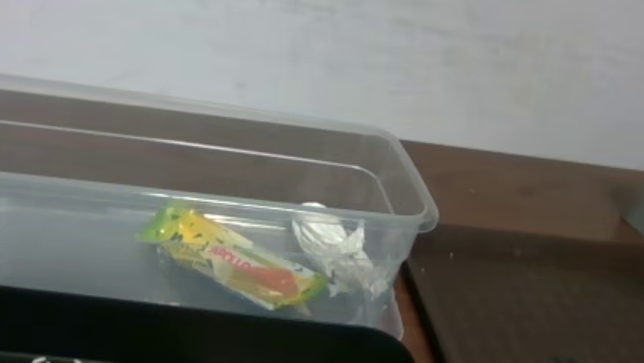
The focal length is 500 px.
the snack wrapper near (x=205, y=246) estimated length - 10.2 centimeters
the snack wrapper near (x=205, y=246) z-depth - 27.0 centimeters
